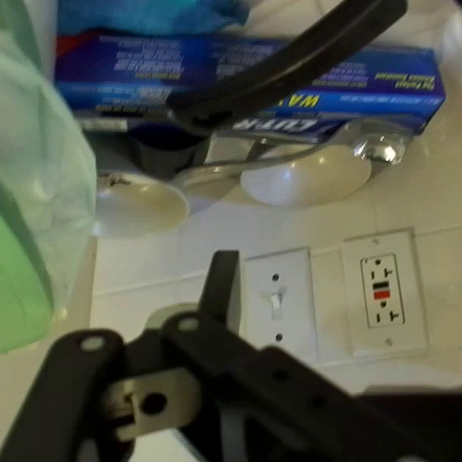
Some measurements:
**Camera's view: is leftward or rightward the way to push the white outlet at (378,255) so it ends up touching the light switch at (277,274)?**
leftward

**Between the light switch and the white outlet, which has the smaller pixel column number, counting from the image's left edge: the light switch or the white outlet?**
the light switch

